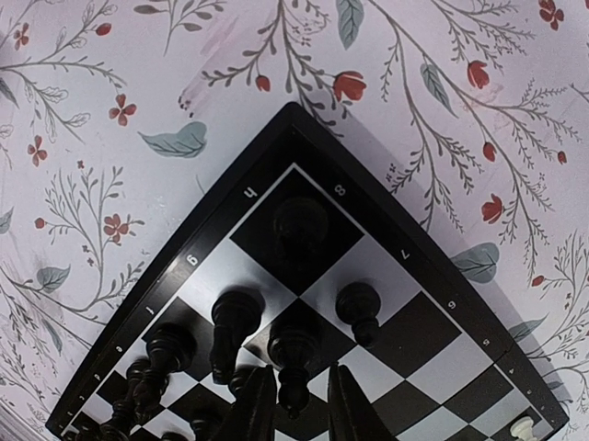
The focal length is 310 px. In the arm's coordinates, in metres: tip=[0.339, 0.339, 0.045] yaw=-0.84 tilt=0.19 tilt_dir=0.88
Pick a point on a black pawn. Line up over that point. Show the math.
Black pawn: at (359, 300)
Going straight down, the gripper lands at: (299, 379)
Gap right in the image ≈ 0.019 m
Gap up in the image ≈ 0.022 m
Image right, in the arm's axes = (cos(yaw), sin(yaw)) = (cos(-0.84), sin(-0.84)) = (0.667, -0.745)
Image up, in the arm's axes = (-sin(yaw), cos(yaw)) = (0.745, 0.667)
Move = gap right × image right + gap up × image up = 0.019 × (0.667, -0.745) + 0.022 × (0.745, 0.667) = (0.029, 0.001) m
Target = tip + move = (0.339, 0.339) + (0.029, 0.001) = (0.368, 0.340) m
Distance to move = √(0.029² + 0.001²) = 0.029 m
Lined up before moving (within 0.02 m)? 0.029 ≥ 0.02, so no
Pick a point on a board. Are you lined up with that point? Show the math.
Board: at (444, 376)
Going straight down, the gripper lands at: (299, 379)
Gap right in the image ≈ 0.064 m
Gap up in the image ≈ -0.025 m
Image right, in the arm's axes = (cos(yaw), sin(yaw)) = (cos(-0.84), sin(-0.84)) = (0.667, -0.745)
Image up, in the arm's axes = (-sin(yaw), cos(yaw)) = (0.745, 0.667)
Move = gap right × image right + gap up × image up = 0.064 × (0.667, -0.745) + (-0.025) × (0.745, 0.667) = (0.024, -0.064) m
Target = tip + move = (0.339, 0.339) + (0.024, -0.064) = (0.363, 0.275) m
Distance to move = √(0.024² + (-0.064)²) = 0.068 m
Lined up (within 0.02 m)? 0.068 ≥ 0.02, so no
